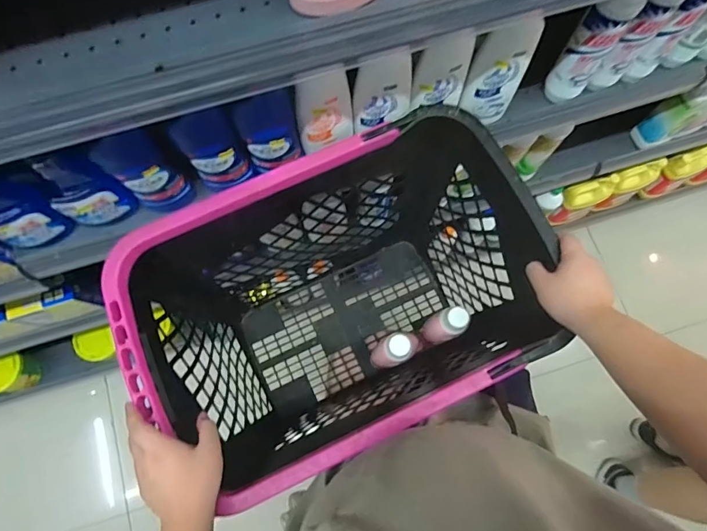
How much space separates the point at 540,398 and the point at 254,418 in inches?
54.48

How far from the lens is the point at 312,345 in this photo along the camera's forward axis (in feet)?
3.130

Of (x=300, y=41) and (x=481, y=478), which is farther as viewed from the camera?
(x=300, y=41)

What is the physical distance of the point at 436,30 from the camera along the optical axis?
0.501m

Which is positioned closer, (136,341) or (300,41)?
(300,41)

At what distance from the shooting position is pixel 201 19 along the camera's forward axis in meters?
0.415

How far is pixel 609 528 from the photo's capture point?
0.782ft

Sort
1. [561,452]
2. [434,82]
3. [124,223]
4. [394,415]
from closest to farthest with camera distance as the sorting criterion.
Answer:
[394,415] < [434,82] < [124,223] < [561,452]

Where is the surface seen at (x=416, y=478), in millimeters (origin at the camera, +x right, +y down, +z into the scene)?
(51, 170, 330)

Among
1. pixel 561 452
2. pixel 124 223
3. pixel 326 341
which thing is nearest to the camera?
pixel 124 223

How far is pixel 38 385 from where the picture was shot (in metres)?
1.263

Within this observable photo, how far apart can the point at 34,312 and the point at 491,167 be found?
91.2cm

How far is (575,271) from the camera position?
1.604 ft

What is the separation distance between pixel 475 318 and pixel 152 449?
60.5 centimetres

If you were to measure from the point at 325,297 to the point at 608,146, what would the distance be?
795 mm

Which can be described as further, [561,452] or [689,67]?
[561,452]

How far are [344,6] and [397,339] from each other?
48.5 cm

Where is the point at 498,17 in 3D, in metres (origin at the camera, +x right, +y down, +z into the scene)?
(0.174, -0.296, 0.505)

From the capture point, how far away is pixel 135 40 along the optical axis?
414mm

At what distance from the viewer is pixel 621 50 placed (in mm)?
624

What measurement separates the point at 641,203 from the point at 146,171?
1.553 m

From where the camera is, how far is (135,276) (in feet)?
1.874

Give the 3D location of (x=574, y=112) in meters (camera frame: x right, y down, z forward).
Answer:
(0.408, -0.281, 0.775)
